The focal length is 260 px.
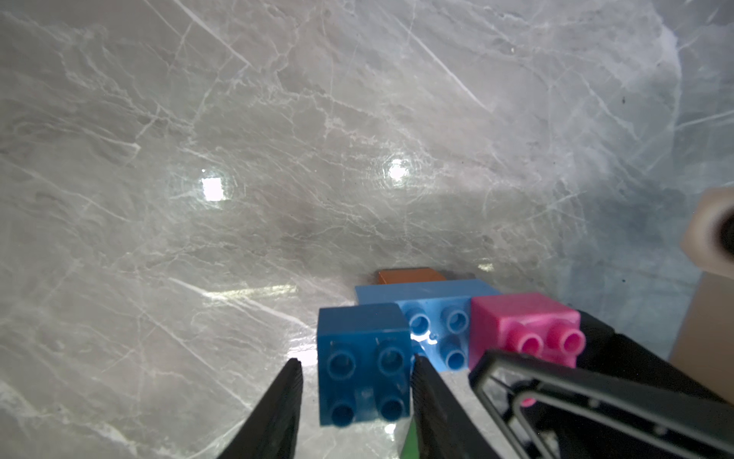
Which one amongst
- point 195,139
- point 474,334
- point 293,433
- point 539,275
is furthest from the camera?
point 539,275

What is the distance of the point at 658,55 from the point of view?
0.144 meters

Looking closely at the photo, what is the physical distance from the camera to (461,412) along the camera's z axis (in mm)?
69

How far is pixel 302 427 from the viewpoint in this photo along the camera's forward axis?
0.156 meters

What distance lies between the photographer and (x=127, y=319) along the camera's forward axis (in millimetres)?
142

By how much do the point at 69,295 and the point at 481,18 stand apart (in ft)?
0.855

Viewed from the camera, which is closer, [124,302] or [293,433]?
[293,433]

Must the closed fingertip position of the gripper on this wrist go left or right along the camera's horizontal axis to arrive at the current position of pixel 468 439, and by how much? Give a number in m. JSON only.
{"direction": "right", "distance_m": 0.026}

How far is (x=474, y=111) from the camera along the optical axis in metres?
0.141

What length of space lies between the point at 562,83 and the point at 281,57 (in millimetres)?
153

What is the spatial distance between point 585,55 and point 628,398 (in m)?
0.157

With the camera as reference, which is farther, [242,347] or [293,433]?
[242,347]

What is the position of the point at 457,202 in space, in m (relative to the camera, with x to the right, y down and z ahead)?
(0.056, -0.012, 0.146)

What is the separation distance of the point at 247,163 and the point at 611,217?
0.696 ft

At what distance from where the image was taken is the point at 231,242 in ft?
0.461

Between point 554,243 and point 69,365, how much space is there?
28.5 centimetres

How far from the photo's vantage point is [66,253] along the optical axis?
0.136 meters

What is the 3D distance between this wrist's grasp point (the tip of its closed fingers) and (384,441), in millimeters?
102

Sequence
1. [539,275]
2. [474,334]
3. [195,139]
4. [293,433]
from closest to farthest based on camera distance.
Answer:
[293,433]
[474,334]
[195,139]
[539,275]

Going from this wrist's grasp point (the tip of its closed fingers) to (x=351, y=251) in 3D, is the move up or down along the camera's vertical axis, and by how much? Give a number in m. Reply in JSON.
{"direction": "up", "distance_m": 0.037}

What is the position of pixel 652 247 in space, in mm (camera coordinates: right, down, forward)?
(180, 13, 157)

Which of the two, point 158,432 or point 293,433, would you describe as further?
point 158,432

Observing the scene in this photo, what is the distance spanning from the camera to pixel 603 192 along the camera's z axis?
15.1 centimetres

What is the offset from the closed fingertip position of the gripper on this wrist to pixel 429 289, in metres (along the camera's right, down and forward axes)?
(0.032, -0.023, 0.022)

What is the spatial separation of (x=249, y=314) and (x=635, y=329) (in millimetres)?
239

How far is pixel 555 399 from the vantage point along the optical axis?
8.2 cm

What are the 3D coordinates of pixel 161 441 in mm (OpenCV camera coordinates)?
(-116, 120, 152)
